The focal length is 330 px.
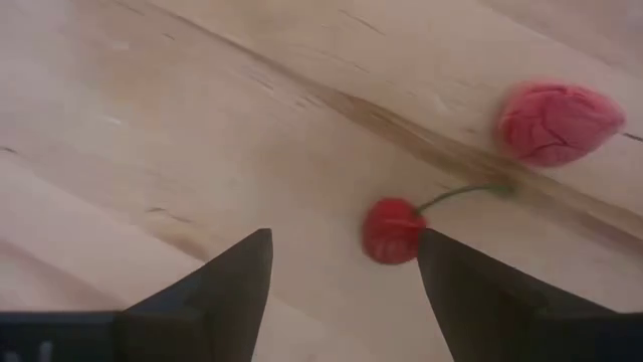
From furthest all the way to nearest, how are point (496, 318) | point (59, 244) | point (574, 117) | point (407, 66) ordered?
point (59, 244), point (407, 66), point (574, 117), point (496, 318)

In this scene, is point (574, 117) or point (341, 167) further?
point (341, 167)

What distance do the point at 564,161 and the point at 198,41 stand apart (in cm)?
14.0

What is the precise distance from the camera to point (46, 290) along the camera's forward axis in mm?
162

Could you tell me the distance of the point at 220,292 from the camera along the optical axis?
64mm

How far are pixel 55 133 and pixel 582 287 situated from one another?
0.232 m

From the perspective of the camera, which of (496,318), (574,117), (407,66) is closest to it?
(496,318)

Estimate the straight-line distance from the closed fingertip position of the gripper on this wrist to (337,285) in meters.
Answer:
0.041

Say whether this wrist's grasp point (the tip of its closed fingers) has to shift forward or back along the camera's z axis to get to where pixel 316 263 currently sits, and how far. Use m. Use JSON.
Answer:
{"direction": "forward", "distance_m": 0.031}

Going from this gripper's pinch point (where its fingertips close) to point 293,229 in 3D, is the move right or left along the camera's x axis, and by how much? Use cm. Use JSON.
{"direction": "left", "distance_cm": 2.1}

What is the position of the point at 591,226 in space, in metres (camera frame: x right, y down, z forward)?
(0.104, 0.017, 0.124)

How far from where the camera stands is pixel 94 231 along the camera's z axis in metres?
0.152

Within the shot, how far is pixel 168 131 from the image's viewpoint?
13.7cm

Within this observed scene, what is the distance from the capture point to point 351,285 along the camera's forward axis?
0.140 m

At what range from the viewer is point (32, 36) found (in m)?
0.138

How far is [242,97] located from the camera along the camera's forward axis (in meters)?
0.131

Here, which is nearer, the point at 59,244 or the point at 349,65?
the point at 349,65

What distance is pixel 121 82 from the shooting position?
0.136m

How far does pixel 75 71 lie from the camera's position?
13.8cm

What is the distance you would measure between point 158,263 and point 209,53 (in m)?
0.096

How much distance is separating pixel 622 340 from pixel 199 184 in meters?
0.135

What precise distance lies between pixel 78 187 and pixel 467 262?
163mm

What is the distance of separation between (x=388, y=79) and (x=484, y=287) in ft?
0.266

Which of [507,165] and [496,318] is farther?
[507,165]

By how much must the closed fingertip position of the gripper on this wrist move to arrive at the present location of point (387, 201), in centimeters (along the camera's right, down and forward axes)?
(1.6, -1.1, 2.0)

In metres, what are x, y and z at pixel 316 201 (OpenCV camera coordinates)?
(-0.001, 0.008, 0.135)

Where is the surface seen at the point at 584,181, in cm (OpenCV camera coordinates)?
(9.9, -0.1, 12.1)
